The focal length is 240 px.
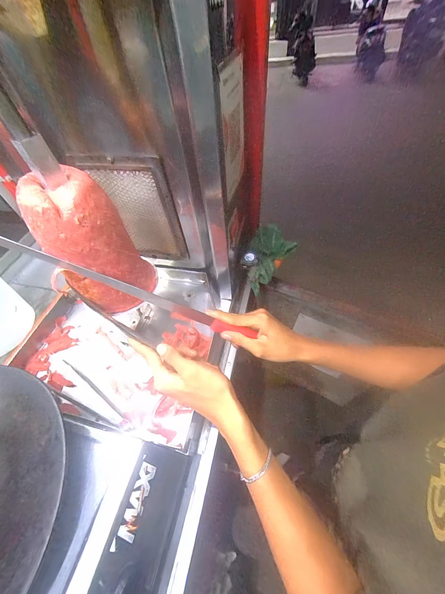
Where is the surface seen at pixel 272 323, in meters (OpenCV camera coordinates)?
(0.082, 0.044, 0.391)

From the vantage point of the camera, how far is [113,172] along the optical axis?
382 millimetres

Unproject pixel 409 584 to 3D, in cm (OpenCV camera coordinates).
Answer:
(15.4, 23.7, 19.7)

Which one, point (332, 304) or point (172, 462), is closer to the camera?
point (172, 462)

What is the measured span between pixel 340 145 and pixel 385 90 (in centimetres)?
10.8

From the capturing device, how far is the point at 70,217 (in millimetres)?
272

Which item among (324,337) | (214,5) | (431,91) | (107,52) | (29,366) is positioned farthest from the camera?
(324,337)

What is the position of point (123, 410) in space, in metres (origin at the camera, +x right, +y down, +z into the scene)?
(-0.172, 0.198, 0.413)

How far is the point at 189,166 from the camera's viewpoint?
35.5cm

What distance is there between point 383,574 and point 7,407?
471 millimetres

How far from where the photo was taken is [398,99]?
366 mm

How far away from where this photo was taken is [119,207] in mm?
435

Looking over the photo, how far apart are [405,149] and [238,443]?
1.829 ft

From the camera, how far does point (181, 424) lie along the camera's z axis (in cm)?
39.7

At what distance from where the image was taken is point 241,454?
0.924 ft

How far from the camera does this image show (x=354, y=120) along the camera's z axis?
41.8cm

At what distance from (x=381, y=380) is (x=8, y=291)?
0.79 m

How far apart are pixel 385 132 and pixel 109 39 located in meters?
0.44

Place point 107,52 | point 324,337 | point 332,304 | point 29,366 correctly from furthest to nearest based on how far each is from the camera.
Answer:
point 324,337
point 332,304
point 29,366
point 107,52

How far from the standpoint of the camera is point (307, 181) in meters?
0.54

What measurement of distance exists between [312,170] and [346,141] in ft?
0.26

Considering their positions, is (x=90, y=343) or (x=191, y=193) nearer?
(x=191, y=193)

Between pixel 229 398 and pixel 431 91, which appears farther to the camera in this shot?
pixel 431 91
